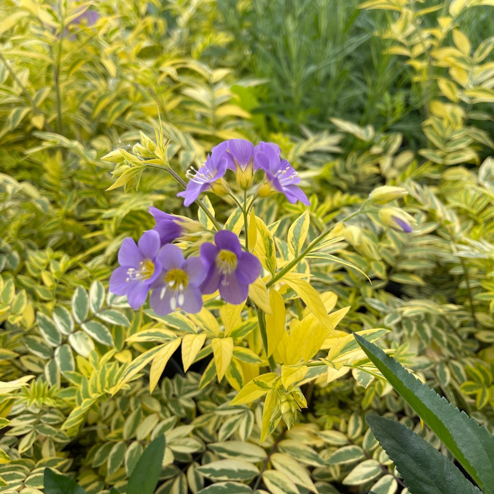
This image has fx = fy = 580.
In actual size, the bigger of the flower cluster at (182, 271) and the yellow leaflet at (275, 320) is the flower cluster.
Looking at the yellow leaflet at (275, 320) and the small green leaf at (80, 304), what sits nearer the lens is the yellow leaflet.
